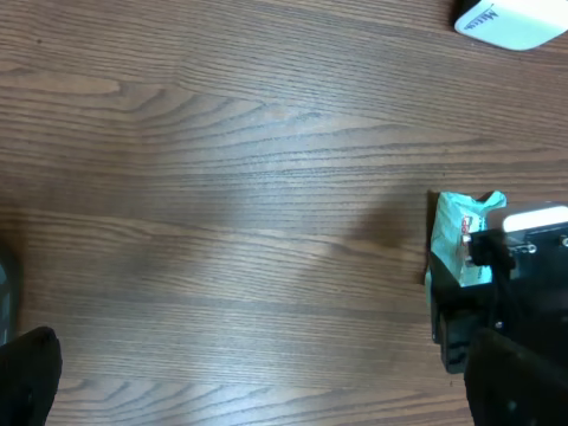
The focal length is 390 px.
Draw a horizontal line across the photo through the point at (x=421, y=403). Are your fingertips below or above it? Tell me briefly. In the photo, the fingertips are above the point at (x=421, y=403).
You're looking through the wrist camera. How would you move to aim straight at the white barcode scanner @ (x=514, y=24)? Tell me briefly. 230 millimetres right and 75 millimetres up in the tool frame.
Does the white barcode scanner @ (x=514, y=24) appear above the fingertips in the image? Yes.
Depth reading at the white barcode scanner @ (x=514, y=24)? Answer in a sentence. The camera is 341 millimetres from the white barcode scanner @ (x=514, y=24).
